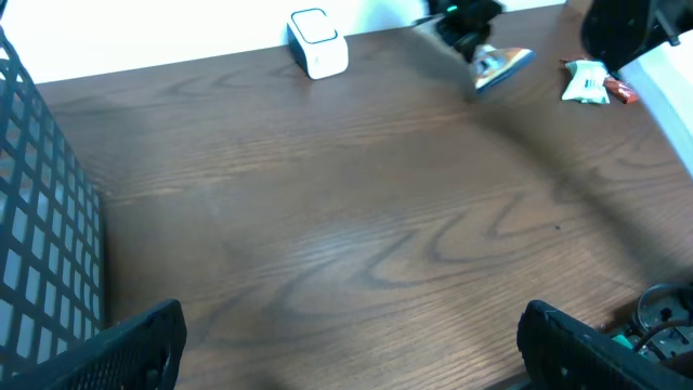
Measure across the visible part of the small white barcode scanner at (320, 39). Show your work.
Physical size ≈ 9.1 cm
Edge pixels: (294, 54), (336, 32)
Size in pixels = √((336 − 294)² + (54 − 32)²) = 47 px
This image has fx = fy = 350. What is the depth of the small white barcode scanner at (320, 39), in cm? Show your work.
Depth = focal length × physical size ÷ size in pixels = 350 × 9.1 ÷ 47 = 67.8 cm
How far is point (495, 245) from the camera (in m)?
0.474
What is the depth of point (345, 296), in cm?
41.6
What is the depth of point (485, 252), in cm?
46.6
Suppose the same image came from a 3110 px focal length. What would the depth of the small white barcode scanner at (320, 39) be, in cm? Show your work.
Depth = focal length × physical size ÷ size in pixels = 3110 × 9.1 ÷ 47 = 602.1 cm
